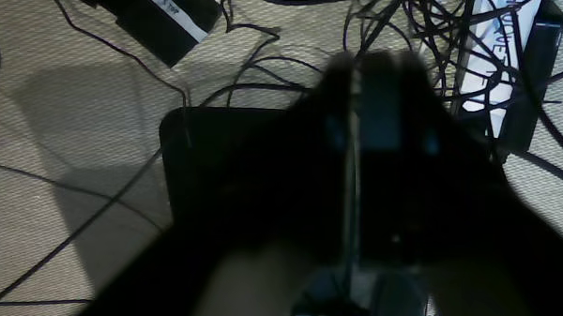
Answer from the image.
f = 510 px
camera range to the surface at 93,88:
0.655 m
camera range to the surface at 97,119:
0.680 m
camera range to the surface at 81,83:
0.655 m
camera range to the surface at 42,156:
0.732 m
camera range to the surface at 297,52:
0.583 m
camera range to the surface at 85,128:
0.691 m
